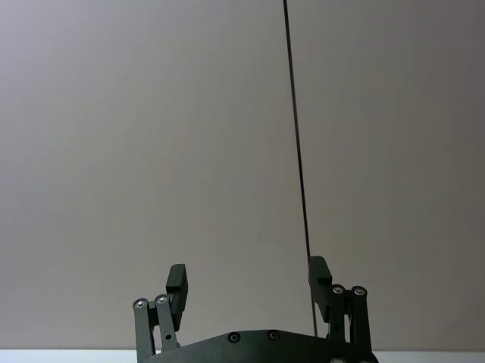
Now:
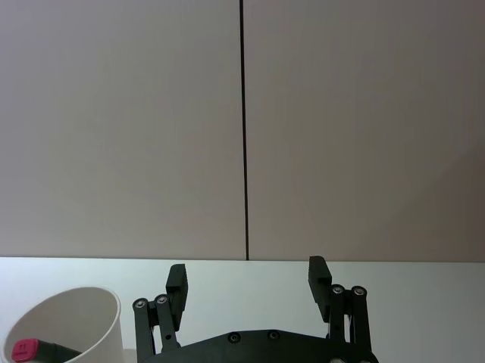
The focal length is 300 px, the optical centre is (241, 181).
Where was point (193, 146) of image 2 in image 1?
[256, 240]
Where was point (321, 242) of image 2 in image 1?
[398, 332]
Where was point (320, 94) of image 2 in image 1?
[379, 184]
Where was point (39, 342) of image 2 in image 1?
out of view
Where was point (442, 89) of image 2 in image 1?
out of view
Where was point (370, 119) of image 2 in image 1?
[437, 205]
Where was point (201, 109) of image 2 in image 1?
[262, 206]
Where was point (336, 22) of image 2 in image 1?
[389, 119]
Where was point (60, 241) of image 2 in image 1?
[129, 335]
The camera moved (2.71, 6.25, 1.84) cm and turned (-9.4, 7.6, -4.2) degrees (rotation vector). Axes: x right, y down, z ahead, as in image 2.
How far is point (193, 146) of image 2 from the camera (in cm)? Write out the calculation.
Same point in image 1: (256, 240)
Lens distortion: small
Corrected for the turn = (256, 240) rotated by (9.4, -7.6, 4.2) degrees = (214, 190)
Disparity in y = 190 - 146 = 44 px
Pixels from centre = 190 - 181 = 9 px
Depth = (focal length · move down - pixels from centre · move ahead) / disparity = (300 · 6.25 - 9 · 1.84) / 44 = (1875 - 16.56) / 44 = 1858.44 / 44 = 42.2 cm
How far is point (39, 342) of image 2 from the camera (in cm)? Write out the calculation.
Same point in image 1: out of view, so can't triangulate
Depth by eye ≈ 19.7 cm
